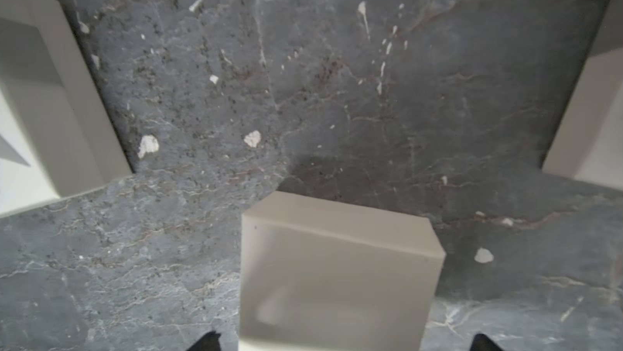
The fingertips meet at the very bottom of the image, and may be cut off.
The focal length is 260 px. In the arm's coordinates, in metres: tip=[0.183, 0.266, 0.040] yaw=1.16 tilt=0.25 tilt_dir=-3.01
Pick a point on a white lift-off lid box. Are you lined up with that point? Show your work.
White lift-off lid box: at (348, 307)
Going straight down, the gripper lands at: (350, 344)
Offset right in the image ≈ 0.001 m
Offset up in the image ≈ 0.019 m
Image right, in the arm's axes = (cos(yaw), sin(yaw)) = (cos(1.16), sin(1.16)) = (0.399, 0.917)
Image up, in the arm's axes = (-sin(yaw), cos(yaw)) = (-0.917, 0.399)
Move = offset right * image right + offset up * image up = 0.001 * (0.399, 0.917) + 0.019 * (-0.917, 0.399) = (-0.017, 0.008) m
Target = tip + move = (0.183, 0.266) + (-0.017, 0.008) = (0.166, 0.274) m
Length of the move = sqrt((-0.017)^2 + 0.008^2) = 0.019 m
Lined up (within 0.02 m)? 0.019 < 0.02, so yes
